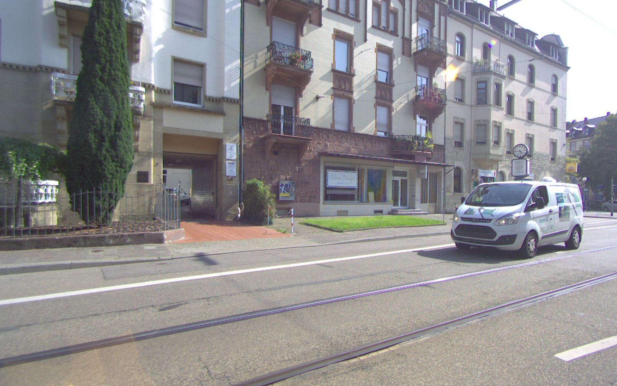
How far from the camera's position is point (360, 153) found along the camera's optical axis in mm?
21261

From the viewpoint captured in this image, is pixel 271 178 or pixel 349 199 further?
pixel 349 199

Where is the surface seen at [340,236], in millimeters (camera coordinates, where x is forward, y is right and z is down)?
(11937, 1140, 1497)

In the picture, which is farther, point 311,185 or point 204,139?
point 311,185

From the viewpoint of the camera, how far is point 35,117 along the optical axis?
1282 centimetres

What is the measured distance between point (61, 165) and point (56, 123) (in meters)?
4.05

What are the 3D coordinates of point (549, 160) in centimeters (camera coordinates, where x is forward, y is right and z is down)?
(3527, 2584, -330)

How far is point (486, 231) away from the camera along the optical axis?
8904 mm

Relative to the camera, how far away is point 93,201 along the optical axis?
924 centimetres

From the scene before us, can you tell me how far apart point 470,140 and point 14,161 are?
92.9 feet

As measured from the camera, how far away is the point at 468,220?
9.27 meters

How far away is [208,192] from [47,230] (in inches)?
445

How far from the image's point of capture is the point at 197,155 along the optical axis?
1865cm

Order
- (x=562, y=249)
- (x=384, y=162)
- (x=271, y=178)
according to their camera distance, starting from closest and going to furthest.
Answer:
1. (x=562, y=249)
2. (x=271, y=178)
3. (x=384, y=162)

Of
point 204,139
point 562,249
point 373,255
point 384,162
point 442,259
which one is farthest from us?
point 384,162

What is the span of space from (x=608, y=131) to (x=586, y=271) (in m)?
55.5

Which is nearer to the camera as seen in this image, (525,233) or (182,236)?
(525,233)

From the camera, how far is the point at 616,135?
148 ft

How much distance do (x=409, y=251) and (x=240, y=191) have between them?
32.9 ft

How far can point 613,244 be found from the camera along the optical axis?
34.7ft

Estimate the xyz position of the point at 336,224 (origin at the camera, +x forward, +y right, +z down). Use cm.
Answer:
(1388, 118, 125)

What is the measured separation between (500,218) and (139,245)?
9.63 m

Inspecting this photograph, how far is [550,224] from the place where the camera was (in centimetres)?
908
